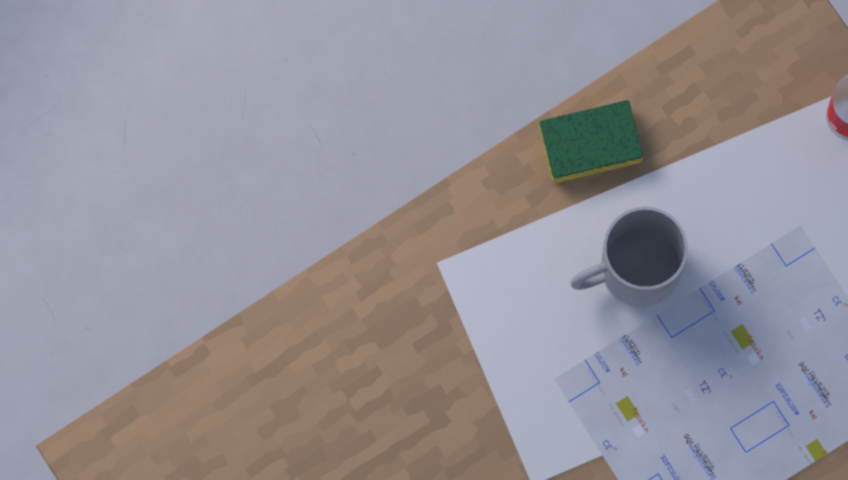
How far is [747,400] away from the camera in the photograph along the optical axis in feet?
9.865

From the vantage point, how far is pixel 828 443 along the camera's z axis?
2996 millimetres

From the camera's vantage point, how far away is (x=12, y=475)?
3696 millimetres

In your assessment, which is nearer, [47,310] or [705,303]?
[705,303]

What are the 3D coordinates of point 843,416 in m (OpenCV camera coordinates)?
(0.423, 0.178, 3.000)

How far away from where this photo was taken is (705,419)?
3.005 meters

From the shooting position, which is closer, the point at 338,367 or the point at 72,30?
the point at 338,367

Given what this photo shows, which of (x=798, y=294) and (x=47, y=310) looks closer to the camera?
(x=798, y=294)

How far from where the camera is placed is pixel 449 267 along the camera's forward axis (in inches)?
119.80

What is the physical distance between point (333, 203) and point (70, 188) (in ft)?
1.094

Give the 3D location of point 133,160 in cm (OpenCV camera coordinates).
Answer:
(-36.7, -10.0, 376.2)

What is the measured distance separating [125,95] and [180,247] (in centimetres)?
21.0

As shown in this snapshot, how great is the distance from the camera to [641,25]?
3.769 meters

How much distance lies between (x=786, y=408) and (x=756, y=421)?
33 millimetres

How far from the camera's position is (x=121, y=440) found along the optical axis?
3025 mm

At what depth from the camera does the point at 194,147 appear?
3.762 m

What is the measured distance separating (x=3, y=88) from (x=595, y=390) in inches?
43.40
